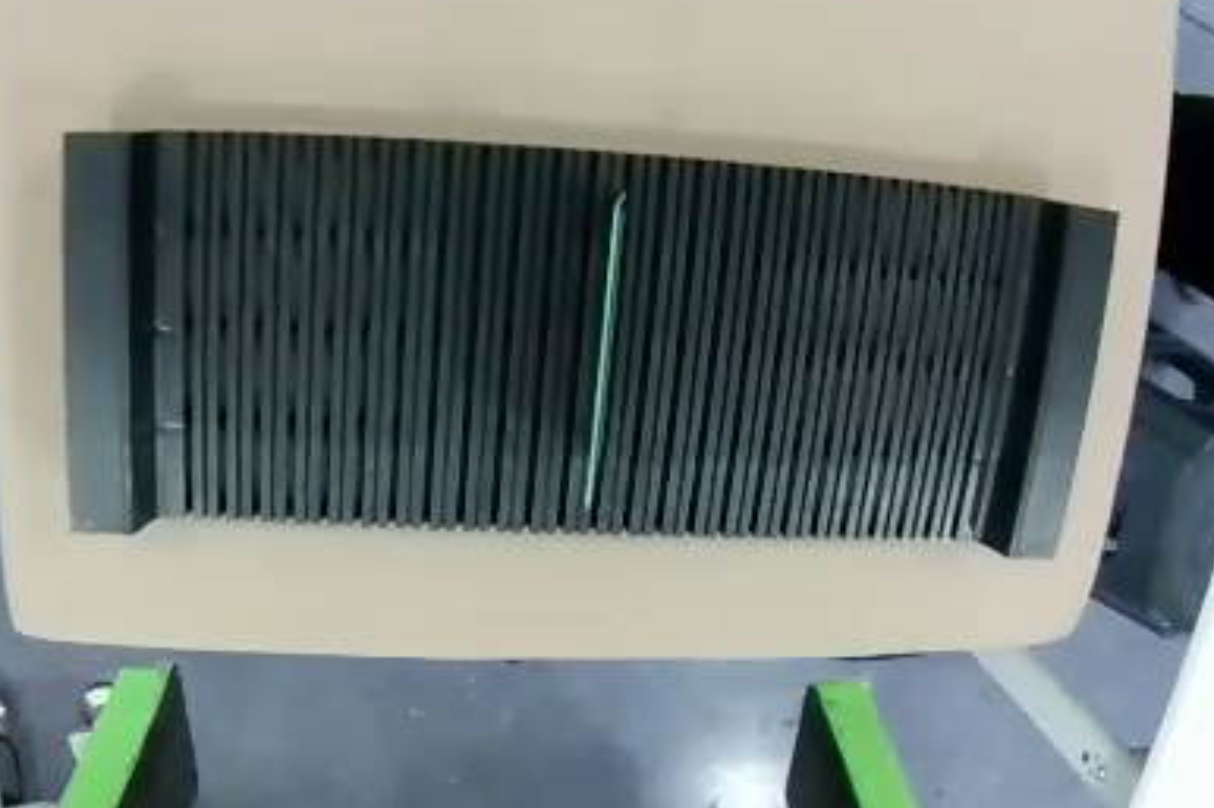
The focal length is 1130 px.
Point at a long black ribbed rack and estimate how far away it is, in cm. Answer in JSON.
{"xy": [325, 325], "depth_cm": 49.6}
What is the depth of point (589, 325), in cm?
50.6
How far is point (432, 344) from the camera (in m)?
0.504
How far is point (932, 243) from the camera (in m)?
0.506
